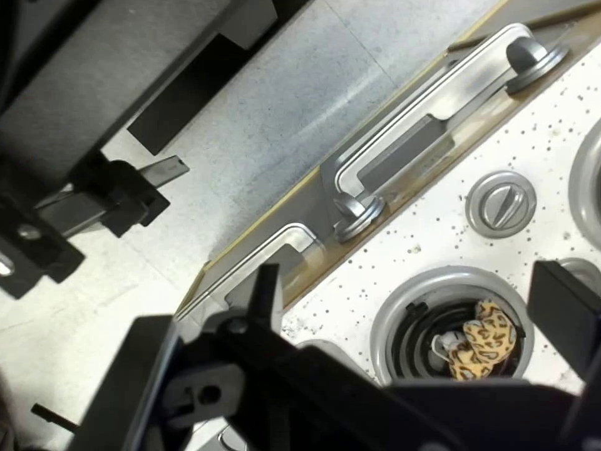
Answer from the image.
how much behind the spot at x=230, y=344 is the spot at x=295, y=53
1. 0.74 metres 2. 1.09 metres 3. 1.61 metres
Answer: 1.
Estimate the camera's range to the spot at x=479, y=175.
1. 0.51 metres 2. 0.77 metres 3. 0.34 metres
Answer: 3.
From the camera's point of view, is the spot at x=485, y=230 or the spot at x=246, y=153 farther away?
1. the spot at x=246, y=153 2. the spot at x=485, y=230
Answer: 1.
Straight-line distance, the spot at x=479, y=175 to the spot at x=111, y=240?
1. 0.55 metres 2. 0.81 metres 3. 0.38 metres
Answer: 2.
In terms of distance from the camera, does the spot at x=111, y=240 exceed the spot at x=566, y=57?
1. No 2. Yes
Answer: 2.
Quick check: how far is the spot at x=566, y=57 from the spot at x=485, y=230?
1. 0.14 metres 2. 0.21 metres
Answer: 1.
